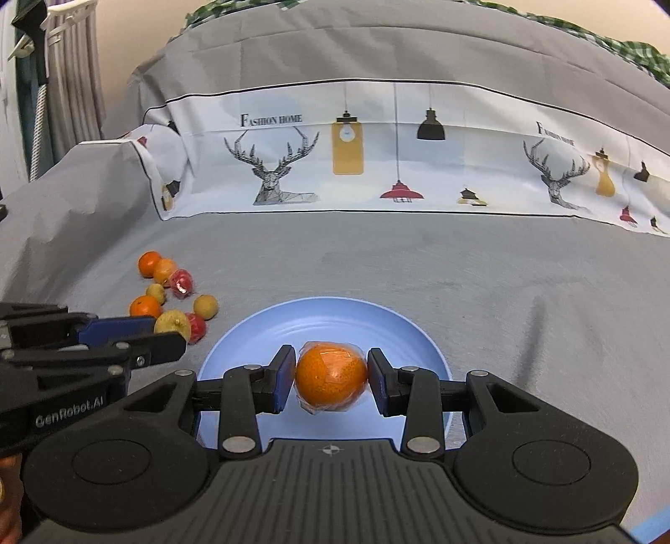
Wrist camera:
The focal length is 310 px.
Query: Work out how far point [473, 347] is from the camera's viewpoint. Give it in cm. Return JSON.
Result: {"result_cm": 27.8}
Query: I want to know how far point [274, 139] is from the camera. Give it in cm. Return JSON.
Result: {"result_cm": 59.0}
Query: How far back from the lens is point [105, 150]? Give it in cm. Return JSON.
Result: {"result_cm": 40.1}
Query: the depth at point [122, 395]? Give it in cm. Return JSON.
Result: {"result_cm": 10.5}
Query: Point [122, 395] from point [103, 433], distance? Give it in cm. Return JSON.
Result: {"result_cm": 7.0}
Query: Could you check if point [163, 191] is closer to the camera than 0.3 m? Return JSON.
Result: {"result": false}
